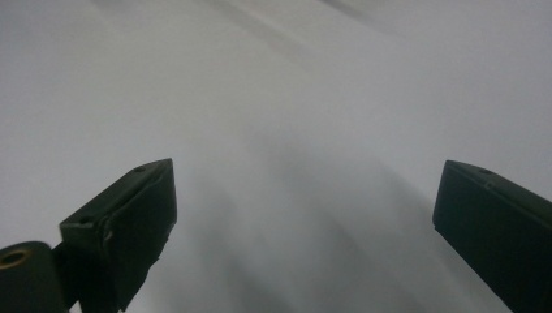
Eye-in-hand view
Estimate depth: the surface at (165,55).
7.6 inches
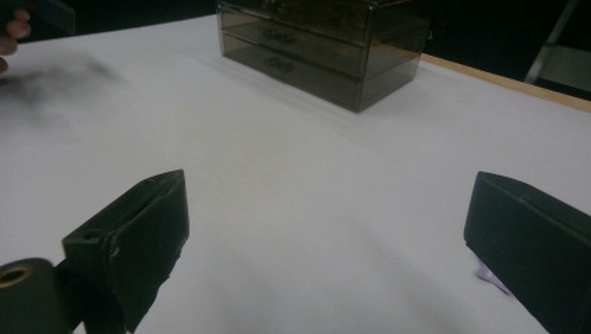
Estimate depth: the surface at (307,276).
6.7 inches
